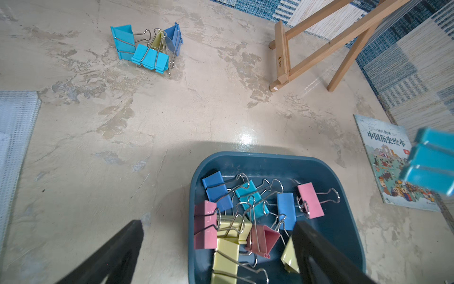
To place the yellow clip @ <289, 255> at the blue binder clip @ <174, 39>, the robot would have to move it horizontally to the left in the image.
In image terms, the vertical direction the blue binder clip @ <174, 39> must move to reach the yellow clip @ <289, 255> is down.
